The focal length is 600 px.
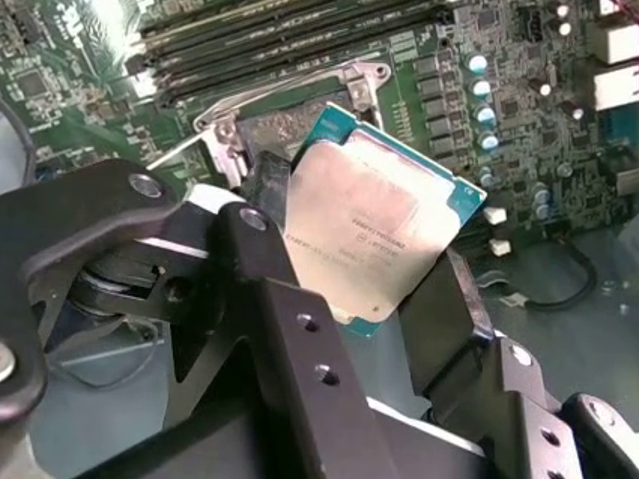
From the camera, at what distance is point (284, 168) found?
0.140 metres

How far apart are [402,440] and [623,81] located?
0.242m

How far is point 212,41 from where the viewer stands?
287mm

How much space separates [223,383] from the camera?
9.0 cm

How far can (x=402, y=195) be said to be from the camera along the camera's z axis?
14.0 cm

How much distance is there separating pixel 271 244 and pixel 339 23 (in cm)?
20.5

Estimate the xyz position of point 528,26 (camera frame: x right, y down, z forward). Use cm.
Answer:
(9.6, -9.8, 28.0)

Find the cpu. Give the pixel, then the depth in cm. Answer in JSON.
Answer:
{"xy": [375, 221], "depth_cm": 14.3}

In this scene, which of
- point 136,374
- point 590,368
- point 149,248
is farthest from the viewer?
point 136,374

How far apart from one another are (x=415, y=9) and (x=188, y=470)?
0.261 meters

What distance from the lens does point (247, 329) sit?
8.7 centimetres

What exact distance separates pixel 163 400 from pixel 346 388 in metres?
0.265

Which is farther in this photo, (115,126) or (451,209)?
(115,126)

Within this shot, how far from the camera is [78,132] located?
1.029 ft

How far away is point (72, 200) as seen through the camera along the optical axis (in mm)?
91

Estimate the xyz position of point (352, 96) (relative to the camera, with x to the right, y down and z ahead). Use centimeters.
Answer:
(1.6, -7.0, 29.6)

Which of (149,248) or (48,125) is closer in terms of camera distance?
(149,248)

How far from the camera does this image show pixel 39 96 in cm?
30.4
